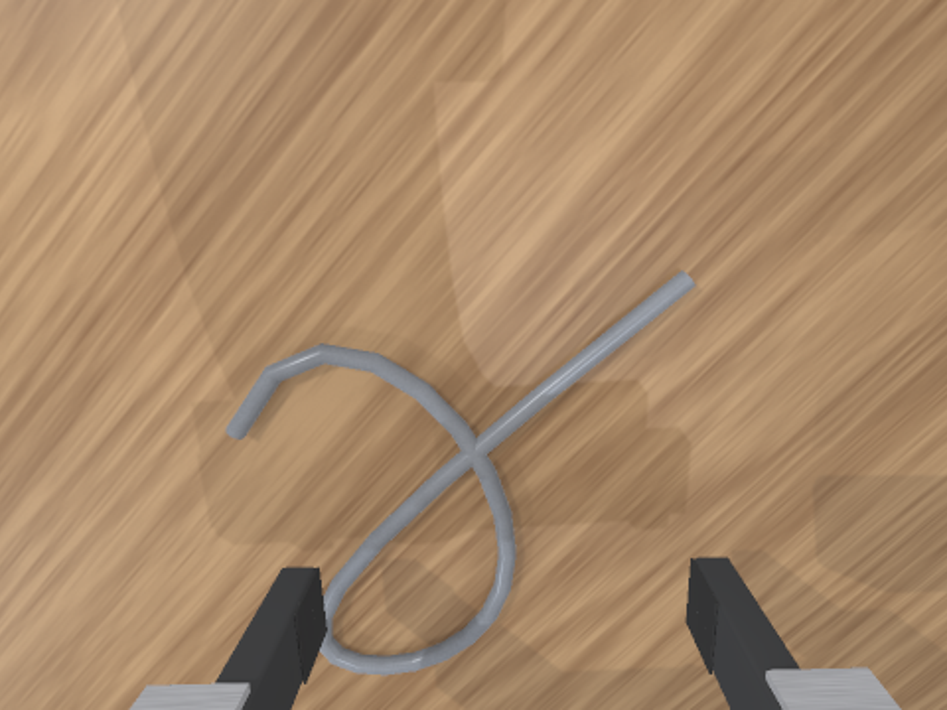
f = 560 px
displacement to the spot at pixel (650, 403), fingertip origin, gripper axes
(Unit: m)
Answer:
right: 0.044 meters, then up: 0.041 meters, then forward: 0.033 meters
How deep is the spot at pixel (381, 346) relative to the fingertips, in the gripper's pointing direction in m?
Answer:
0.028 meters
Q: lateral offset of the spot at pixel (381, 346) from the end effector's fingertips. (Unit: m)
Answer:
left: 0.035 meters
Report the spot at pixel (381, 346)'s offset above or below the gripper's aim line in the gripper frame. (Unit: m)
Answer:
up: 0.060 meters
